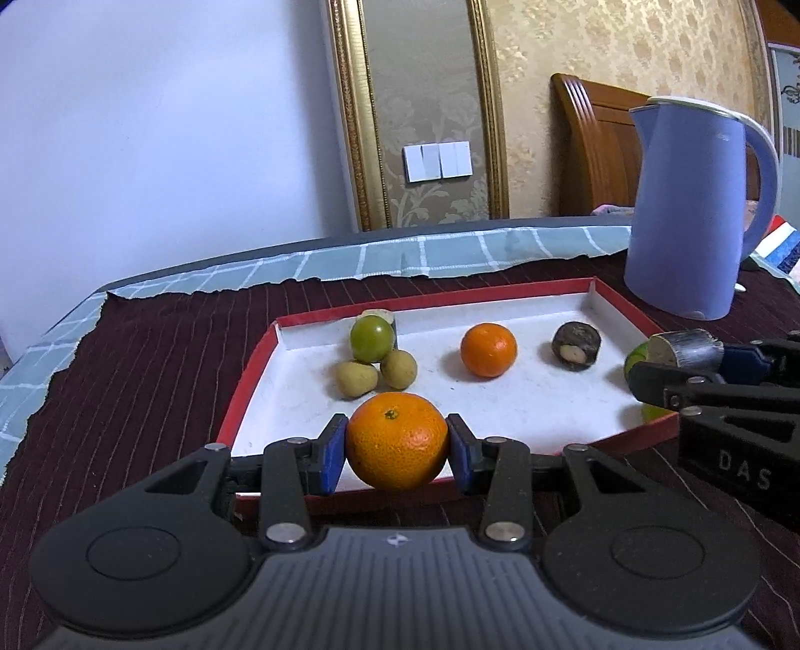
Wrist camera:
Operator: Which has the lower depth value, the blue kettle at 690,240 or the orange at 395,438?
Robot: The orange
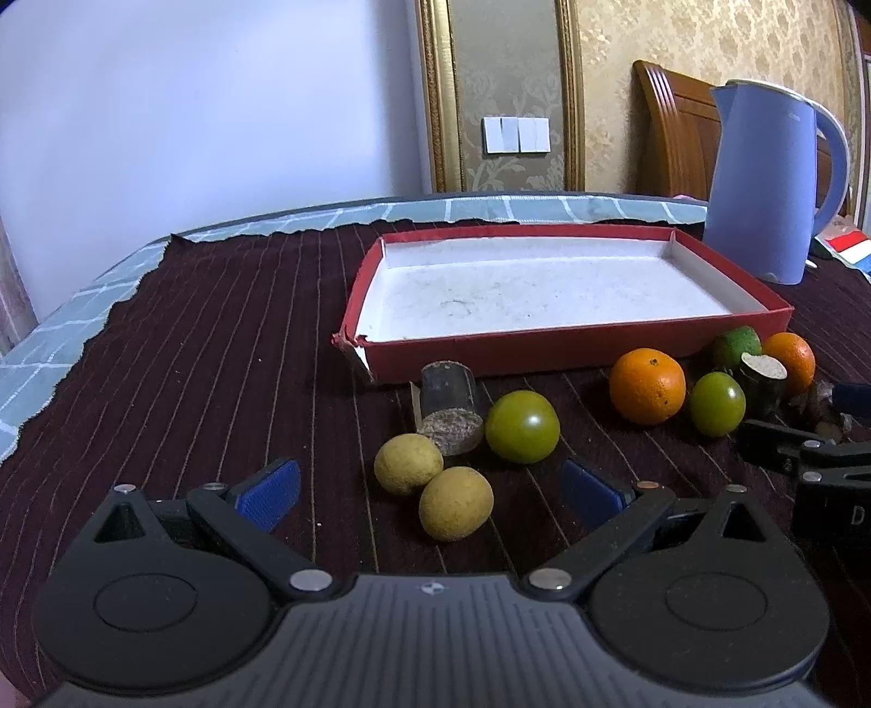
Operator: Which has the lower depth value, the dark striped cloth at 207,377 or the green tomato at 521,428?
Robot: The green tomato
